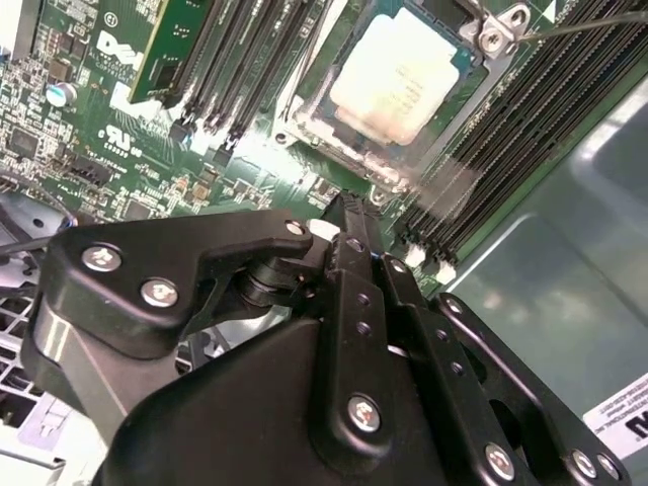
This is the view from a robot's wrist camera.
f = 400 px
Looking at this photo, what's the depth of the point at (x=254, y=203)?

about 20.4 cm

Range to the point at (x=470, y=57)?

about 16.2 cm

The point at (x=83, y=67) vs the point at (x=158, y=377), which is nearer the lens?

the point at (x=158, y=377)

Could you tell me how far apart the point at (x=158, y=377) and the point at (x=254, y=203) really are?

about 14.3 cm

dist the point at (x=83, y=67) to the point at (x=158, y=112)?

about 4.2 cm

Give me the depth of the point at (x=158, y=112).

about 16.3 cm

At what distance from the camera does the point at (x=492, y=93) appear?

about 17.4 cm

